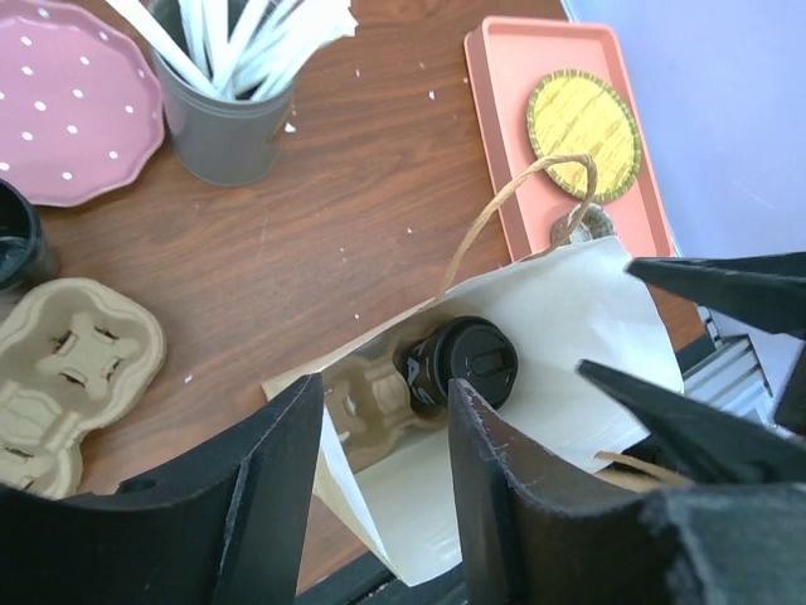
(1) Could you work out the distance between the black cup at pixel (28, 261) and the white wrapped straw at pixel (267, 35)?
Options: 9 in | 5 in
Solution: 9 in
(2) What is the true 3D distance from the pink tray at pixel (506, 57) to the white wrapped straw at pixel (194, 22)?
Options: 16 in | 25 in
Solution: 16 in
